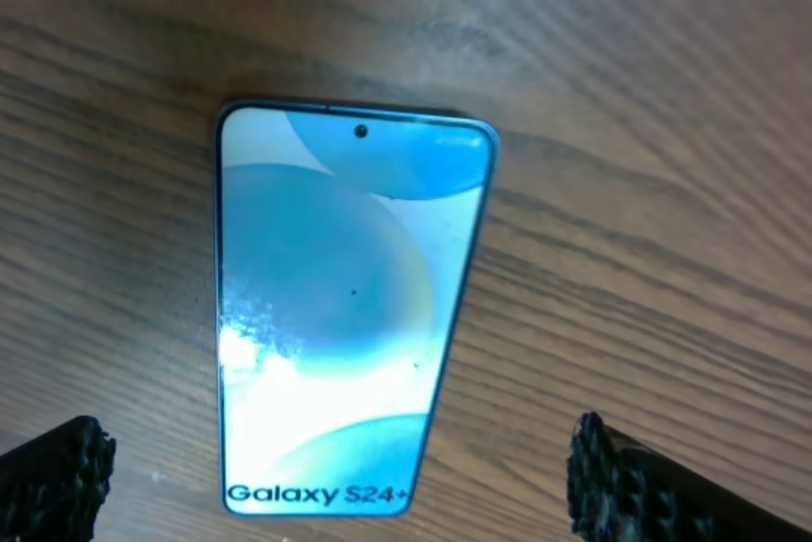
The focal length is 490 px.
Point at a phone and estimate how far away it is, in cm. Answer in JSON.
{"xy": [352, 182], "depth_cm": 13.4}
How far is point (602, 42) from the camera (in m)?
0.131
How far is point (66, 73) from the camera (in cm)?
12.3
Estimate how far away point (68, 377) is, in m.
0.165
